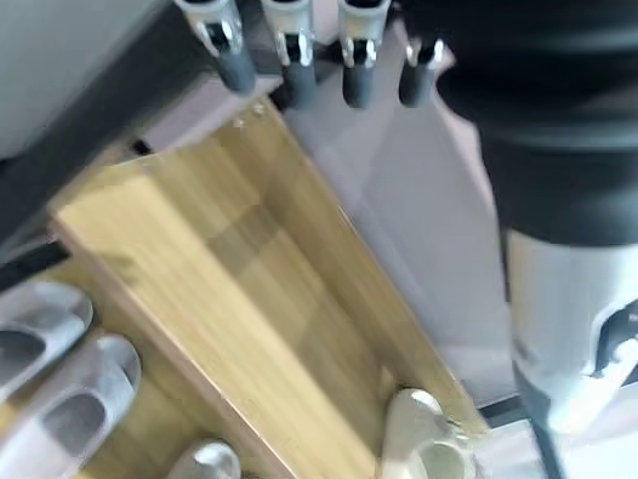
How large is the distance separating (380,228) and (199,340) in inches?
13.23

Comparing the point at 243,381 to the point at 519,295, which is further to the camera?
the point at 243,381

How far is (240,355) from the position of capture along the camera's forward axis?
336 millimetres

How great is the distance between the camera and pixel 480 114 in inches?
2.84

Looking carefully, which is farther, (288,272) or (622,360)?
(288,272)

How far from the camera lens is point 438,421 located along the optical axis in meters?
0.49

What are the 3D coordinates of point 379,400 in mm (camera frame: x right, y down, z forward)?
(84, 226, 526)

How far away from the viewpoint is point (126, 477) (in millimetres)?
530

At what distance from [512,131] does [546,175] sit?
0.02 m

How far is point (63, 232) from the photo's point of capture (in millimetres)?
258

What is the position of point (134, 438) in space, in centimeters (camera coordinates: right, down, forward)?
(-26.0, 28.2, 55.8)

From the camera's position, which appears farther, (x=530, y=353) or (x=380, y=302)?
(x=380, y=302)

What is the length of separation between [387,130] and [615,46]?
0.48 metres

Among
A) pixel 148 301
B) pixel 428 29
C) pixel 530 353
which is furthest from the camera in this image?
pixel 148 301

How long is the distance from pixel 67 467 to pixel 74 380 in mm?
93

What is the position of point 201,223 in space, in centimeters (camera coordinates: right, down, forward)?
(-11.7, -1.6, 39.2)

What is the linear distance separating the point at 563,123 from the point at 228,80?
109 millimetres

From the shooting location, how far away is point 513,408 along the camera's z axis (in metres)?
0.59

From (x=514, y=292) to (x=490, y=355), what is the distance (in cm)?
55.4

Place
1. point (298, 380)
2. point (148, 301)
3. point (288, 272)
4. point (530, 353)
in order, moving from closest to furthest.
point (530, 353), point (148, 301), point (298, 380), point (288, 272)

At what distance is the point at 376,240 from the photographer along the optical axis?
22.56 inches

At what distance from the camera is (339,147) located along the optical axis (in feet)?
1.76

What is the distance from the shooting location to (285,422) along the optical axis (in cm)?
33.9
